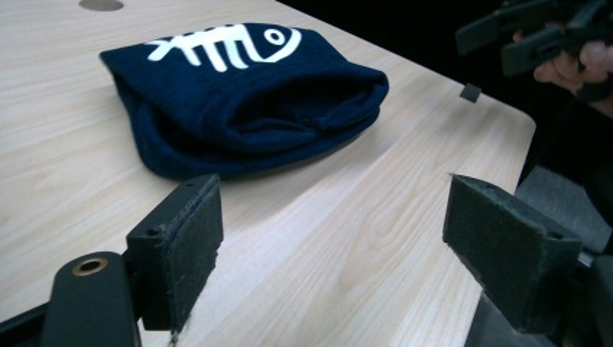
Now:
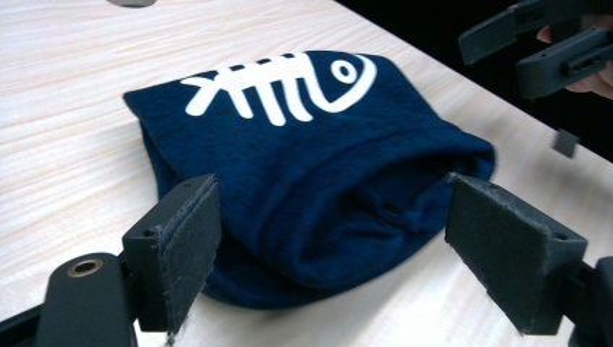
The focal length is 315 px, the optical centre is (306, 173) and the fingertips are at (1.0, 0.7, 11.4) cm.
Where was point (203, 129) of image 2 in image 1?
[160, 67]
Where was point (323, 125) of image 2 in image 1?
[255, 67]
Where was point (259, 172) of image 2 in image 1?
[204, 93]
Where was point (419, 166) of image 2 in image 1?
[333, 96]
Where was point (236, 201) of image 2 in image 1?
[186, 108]
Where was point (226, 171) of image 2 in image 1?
[178, 89]
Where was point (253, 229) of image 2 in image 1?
[197, 119]
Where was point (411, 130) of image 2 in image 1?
[318, 63]
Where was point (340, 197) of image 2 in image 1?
[260, 95]
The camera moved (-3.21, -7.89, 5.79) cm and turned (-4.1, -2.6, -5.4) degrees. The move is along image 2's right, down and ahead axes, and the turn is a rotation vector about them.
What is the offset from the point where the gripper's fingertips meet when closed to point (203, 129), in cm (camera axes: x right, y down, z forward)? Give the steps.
In image 1: (160, 67)
Lens distortion: small
Corrected for the turn = (160, 67) rotated by (4.1, 2.6, 5.4) degrees = (185, 31)
Disparity in y = 31 - 129 = -98 px
Pixels from centre = 31 - 173 = -142 px
Depth = (focal length * move down - pixels from centre * move ahead) / disparity = (315 * (-7.89) - (-142) * 5.79) / (-98) = (-2485.35 - (-822.18)) / (-98) = -1663.17 / (-98) = 17.0 cm
Right of the camera = (x - centre x) * depth / focal length = (203 - 306) * 17.0 / 315 = -5.6 cm
Down from the camera = (y - centre y) * depth / focal length = (129 - 173) * 17.0 / 315 = -2.4 cm
From the fingertips = (right, down, depth) - fingertips = (-5.6, -2.4, 17.0) - (1.0, 0.7, 11.4) = (-6.6, -3.1, 5.6) cm
Between the fingers? no
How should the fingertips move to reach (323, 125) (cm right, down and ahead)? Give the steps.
In image 1: (255, 67)
Lens distortion: small
Corrected for the turn = (255, 67) rotated by (4.1, 2.6, 5.4) degrees = (280, 38)
Disparity in y = 38 - 125 = -87 px
Pixels from centre = 38 - 173 = -135 px
Depth = (focal length * move down - pixels from centre * move ahead) / disparity = (315 * (-7.89) - (-135) * 5.79) / (-87) = (-2485.35 - (-781.65)) / (-87) = -1703.7 / (-87) = 19.6 cm
Right of the camera = (x - centre x) * depth / focal length = (323 - 306) * 19.6 / 315 = 1.1 cm
Down from the camera = (y - centre y) * depth / focal length = (125 - 173) * 19.6 / 315 = -3.0 cm
From the fingertips = (right, down, depth) - fingertips = (1.1, -3.0, 19.6) - (1.0, 0.7, 11.4) = (0.1, -3.7, 8.2) cm
Between the fingers? no
